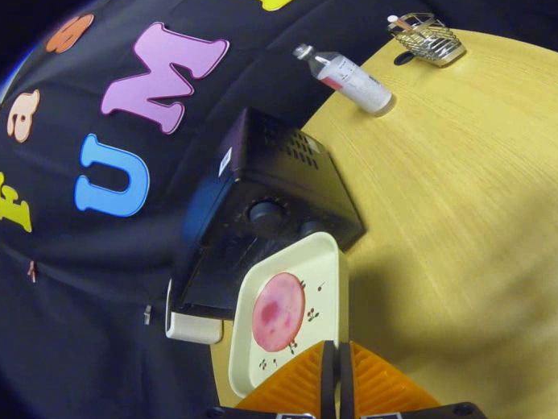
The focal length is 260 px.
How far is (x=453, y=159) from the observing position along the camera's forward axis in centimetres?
26.0

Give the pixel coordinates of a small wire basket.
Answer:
[430,39]

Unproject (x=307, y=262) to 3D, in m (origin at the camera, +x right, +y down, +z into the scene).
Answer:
(0.024, 0.050, 0.215)

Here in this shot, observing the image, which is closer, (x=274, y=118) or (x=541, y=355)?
(x=541, y=355)

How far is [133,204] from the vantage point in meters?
0.886

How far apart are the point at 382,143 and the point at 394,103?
0.320ft

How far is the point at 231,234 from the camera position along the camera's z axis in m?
0.300

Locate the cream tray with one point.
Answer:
[317,265]

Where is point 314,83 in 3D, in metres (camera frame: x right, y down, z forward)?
(0.082, -0.436, 0.705)

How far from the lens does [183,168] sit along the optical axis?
840 millimetres

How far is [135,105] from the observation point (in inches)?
26.24

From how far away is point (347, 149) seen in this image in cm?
46.4

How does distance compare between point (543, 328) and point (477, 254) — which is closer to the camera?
point (543, 328)

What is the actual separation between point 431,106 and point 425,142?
7.6cm

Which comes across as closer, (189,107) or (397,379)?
(397,379)

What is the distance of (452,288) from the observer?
0.690 feet

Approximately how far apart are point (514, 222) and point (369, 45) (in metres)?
0.744

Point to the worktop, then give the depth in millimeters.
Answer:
(539,205), 153 millimeters

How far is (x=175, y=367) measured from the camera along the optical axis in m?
0.708

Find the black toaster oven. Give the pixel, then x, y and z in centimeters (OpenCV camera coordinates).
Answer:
[265,197], at (-1.4, -1.5, 27.1)

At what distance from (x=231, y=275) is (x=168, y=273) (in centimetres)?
83.0

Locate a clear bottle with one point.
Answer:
[347, 80]
